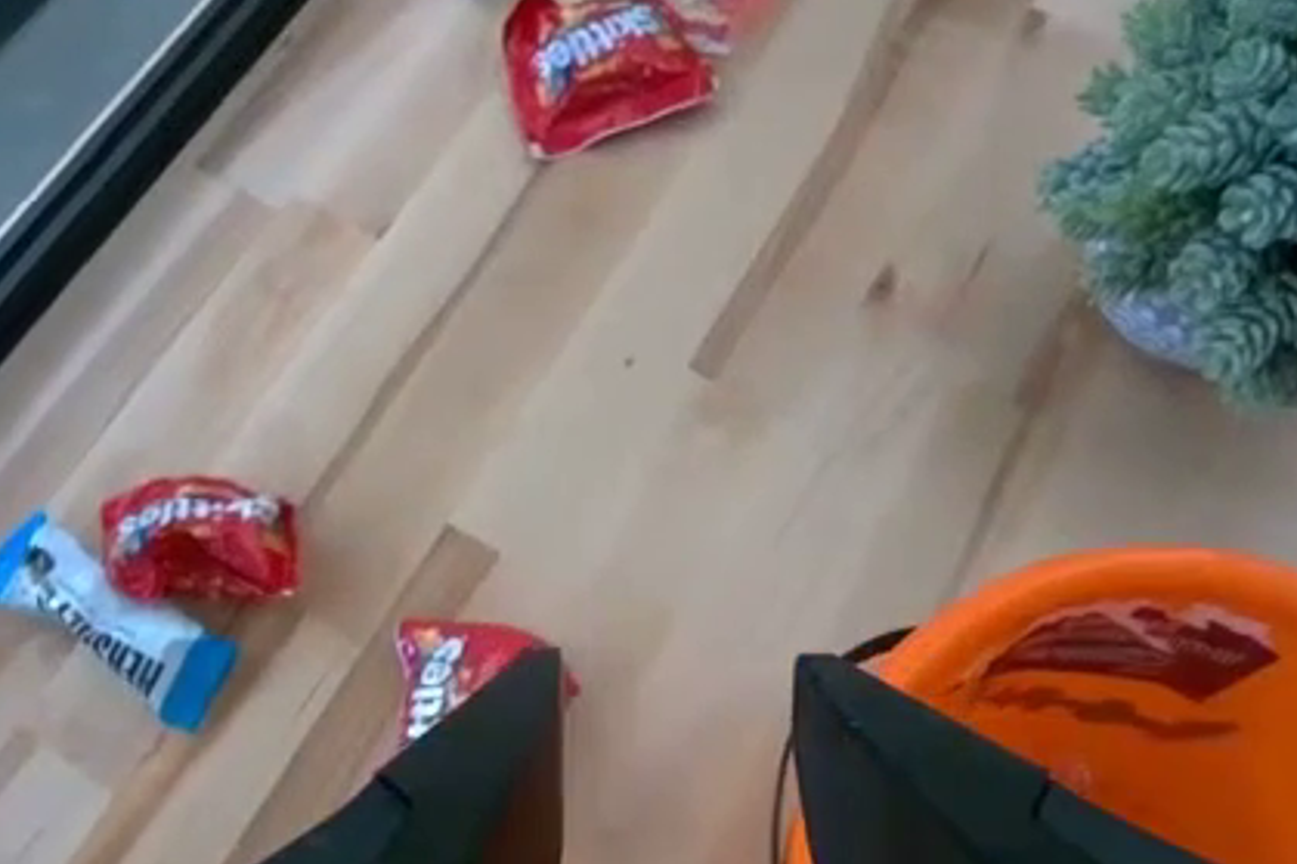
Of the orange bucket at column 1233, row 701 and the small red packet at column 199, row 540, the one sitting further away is the small red packet.
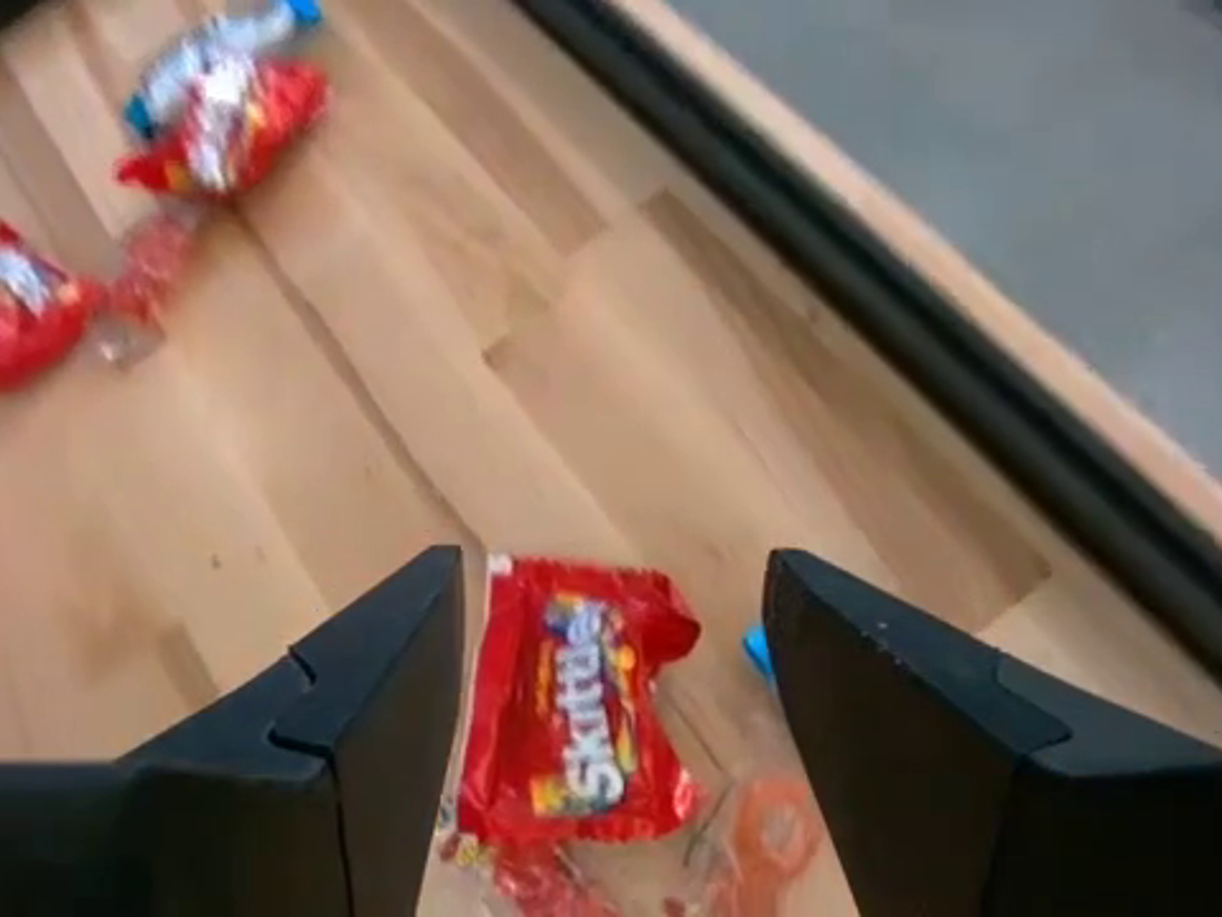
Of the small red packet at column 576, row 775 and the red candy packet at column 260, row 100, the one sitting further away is the red candy packet.
